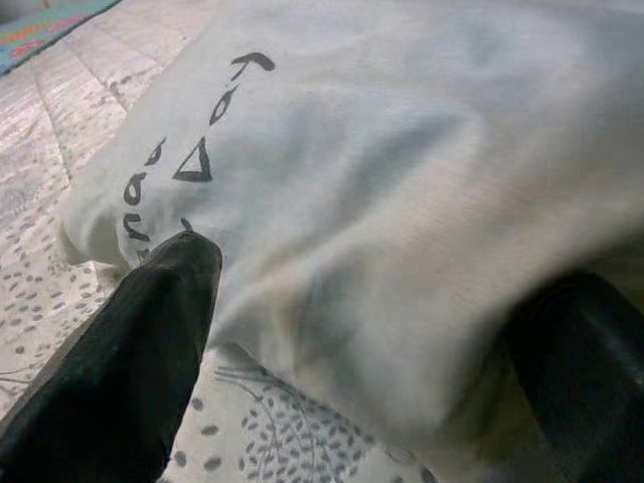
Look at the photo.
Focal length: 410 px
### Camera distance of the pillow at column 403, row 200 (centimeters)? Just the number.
8.6

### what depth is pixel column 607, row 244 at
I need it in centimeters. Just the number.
6.5

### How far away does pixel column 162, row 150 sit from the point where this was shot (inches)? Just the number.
6.6

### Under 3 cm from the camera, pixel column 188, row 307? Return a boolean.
False

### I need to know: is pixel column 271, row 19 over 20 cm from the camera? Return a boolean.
False

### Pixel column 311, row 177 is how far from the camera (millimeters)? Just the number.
107

